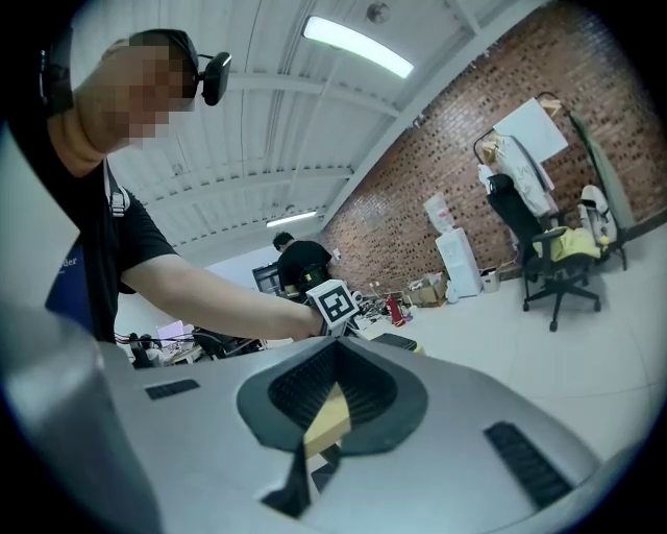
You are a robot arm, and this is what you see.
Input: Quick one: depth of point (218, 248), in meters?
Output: It's about 3.535 m away.
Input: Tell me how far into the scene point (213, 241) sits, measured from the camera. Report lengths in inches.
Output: It's about 125.8 in away.
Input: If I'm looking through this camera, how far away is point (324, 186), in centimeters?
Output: Its depth is about 341.5 cm.
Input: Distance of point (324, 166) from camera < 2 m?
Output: No.
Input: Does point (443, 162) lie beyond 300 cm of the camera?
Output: No.
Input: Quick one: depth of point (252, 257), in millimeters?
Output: The depth is 7525 mm.
